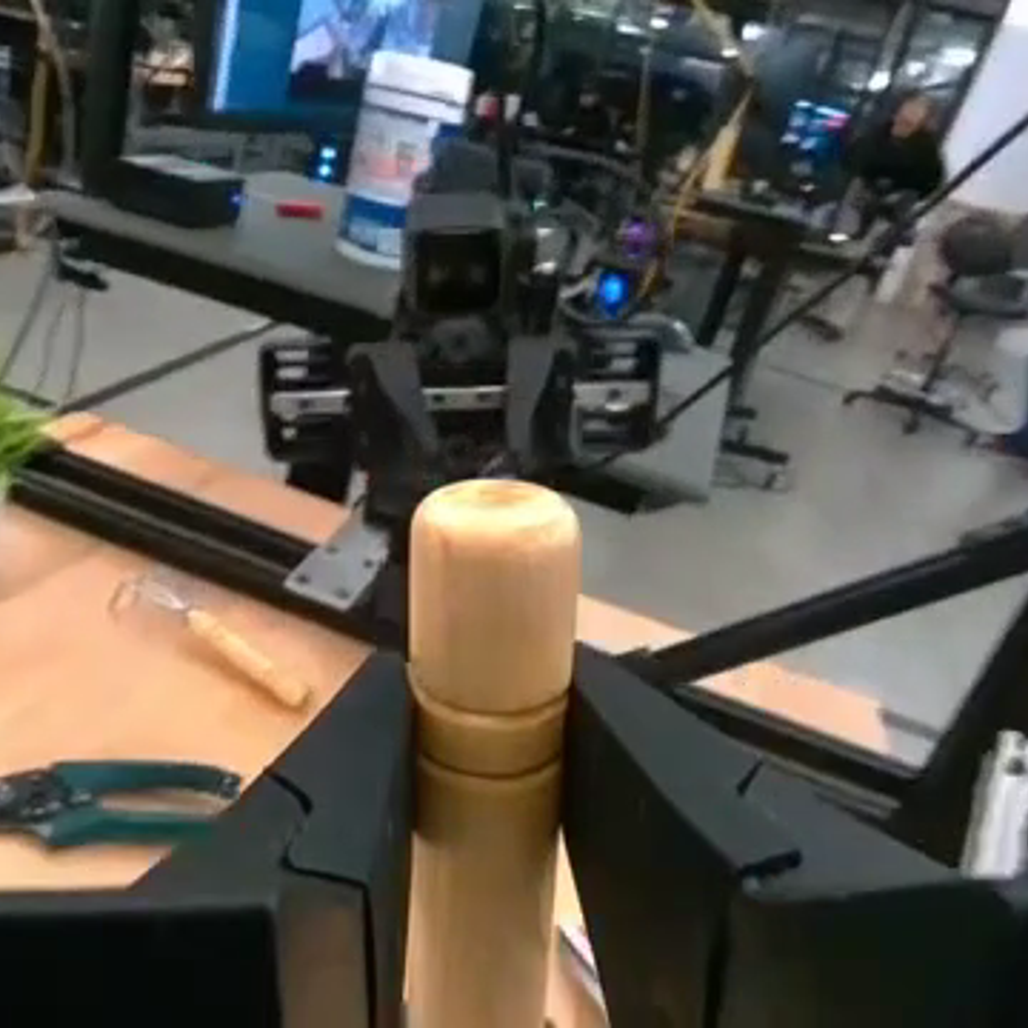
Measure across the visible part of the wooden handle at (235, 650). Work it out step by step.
True size ≈ 9.7 cm
Edge pixels: (187, 614), (304, 702)
Apparent size = sqrt((304 - 187)^2 + (702 - 614)^2) = 146 px
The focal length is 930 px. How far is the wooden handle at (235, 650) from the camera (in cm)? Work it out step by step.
Depth = focal length * true size / apparent size = 930 * 9.7 / 146 = 61.8 cm
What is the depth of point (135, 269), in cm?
102.8
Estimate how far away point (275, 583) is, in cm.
66.1
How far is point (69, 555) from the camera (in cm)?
66.6
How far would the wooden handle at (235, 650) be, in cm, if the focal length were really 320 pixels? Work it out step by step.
Depth = focal length * true size / apparent size = 320 * 9.7 / 146 = 21.3 cm
